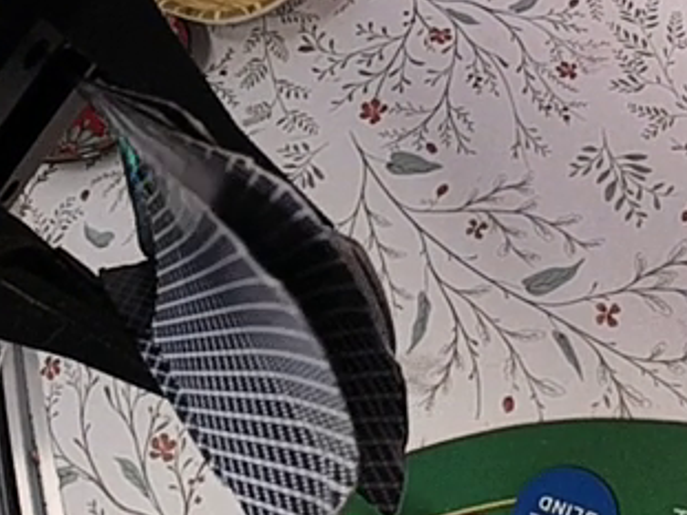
Looking at this photo, what's the depth of the spot at (120,452)?
Options: 39 cm | 25 cm
39 cm

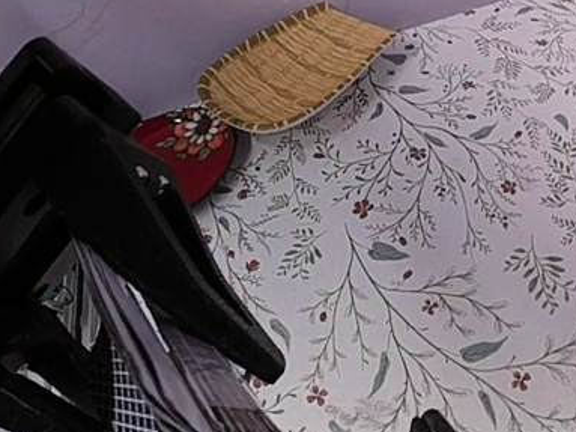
Looking at this photo, what's the depth of the spot at (281,66)?
Options: 118 cm | 13 cm | 57 cm | 28 cm
57 cm

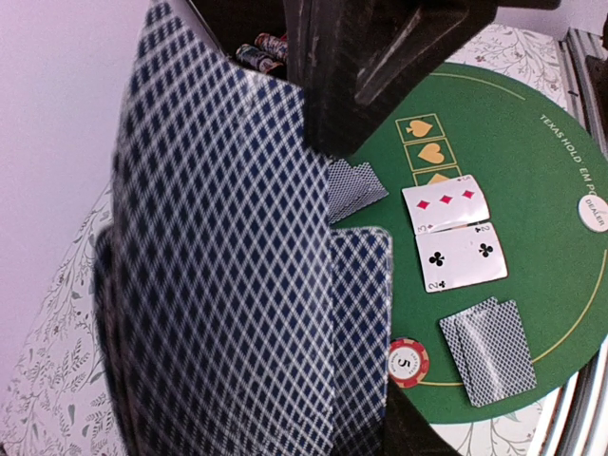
Looking at this photo, what's the depth of the spot at (268,264)?
Options: 9 cm | 6 cm | 4 cm | 3 cm
6 cm

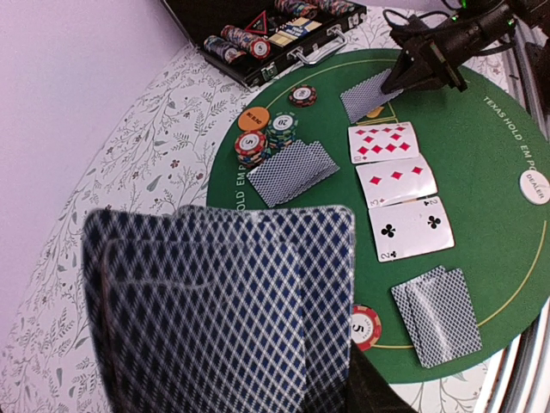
Looking at this photo, what's the depth of the spot at (363,338)?
Options: 84 cm | 164 cm | 22 cm | 43 cm
22 cm

